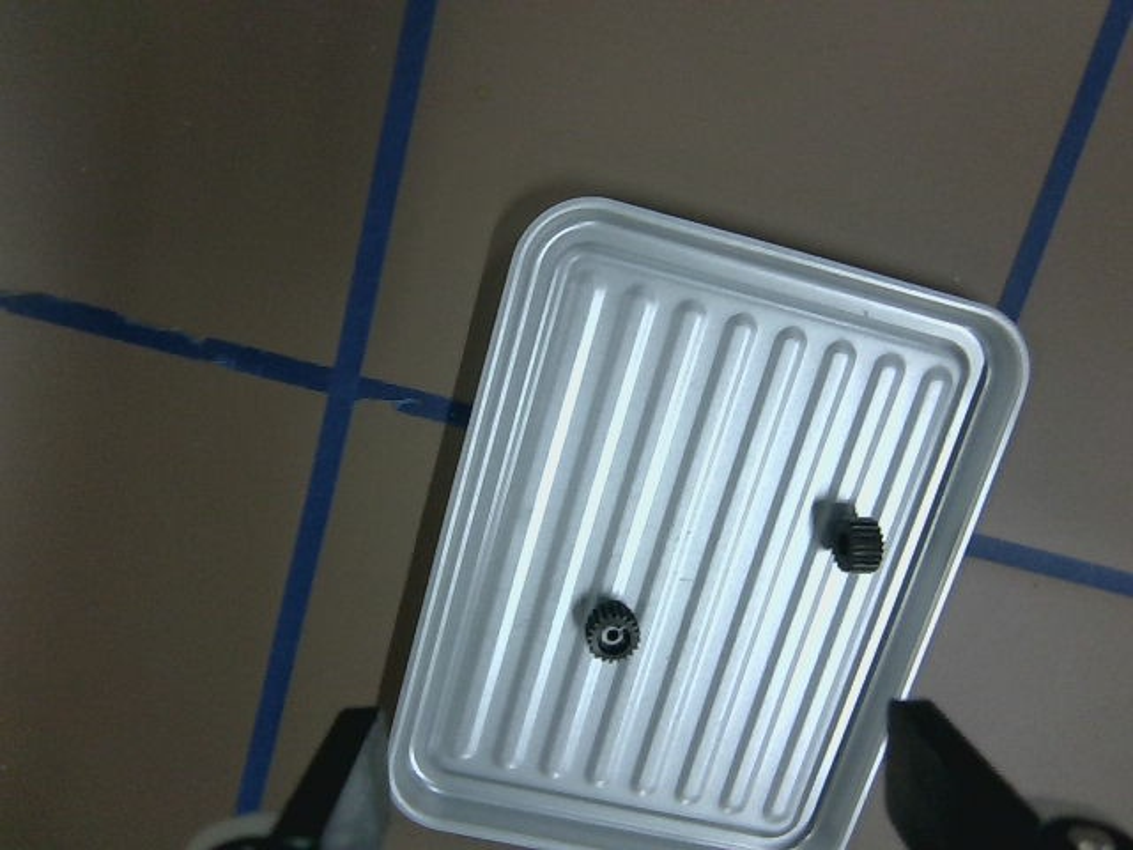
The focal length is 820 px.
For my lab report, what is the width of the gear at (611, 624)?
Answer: 2.2 cm.
